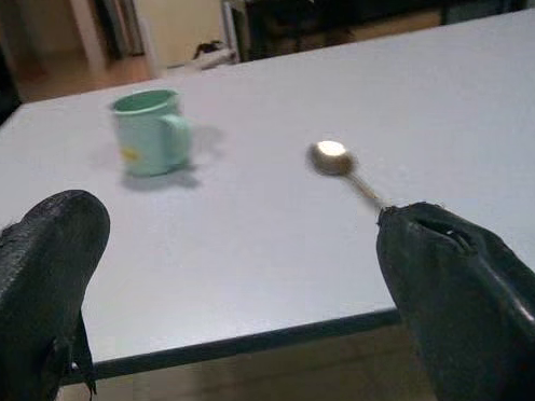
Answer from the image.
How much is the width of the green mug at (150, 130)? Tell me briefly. Maybe 7.2 cm.
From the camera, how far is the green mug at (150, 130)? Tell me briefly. Approximately 43.0 cm.
